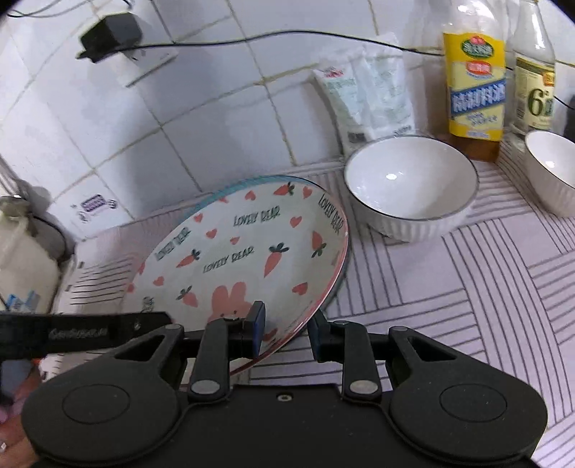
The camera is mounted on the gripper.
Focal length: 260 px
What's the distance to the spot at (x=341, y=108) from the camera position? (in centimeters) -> Estimated at 26.1 centimeters.
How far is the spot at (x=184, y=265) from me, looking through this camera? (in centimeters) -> 23.5 centimeters.
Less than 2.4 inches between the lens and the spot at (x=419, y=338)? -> no
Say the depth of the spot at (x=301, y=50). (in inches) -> 9.7 inches from the camera.
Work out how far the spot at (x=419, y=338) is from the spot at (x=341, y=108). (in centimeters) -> I'd say 26.0 centimeters.
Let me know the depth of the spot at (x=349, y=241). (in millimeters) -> Maybe 252 millimeters.
